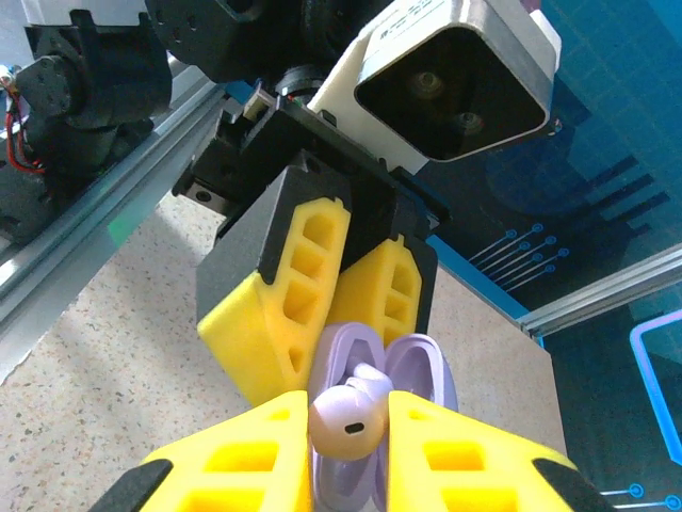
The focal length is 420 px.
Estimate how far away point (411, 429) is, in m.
0.07
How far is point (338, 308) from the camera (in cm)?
14.6
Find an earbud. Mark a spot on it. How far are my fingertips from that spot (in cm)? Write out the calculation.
Where the fingertips would meet: pixel (348, 415), depth ≈ 9.3 cm
Earbud: pixel (348, 415), depth ≈ 8.3 cm
Forward = object depth - fingertip depth = 8.3 - 9.3 = -1.0 cm
Right of the fingertips ≈ 0.0 cm
Down from the fingertips ≈ -0.4 cm
Distance = sqrt(forward^2 + right^2 + down^2) = sqrt((-1.0)^2 + 0.0^2 + (-0.4)^2) = 1.1 cm
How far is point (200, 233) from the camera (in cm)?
43.6
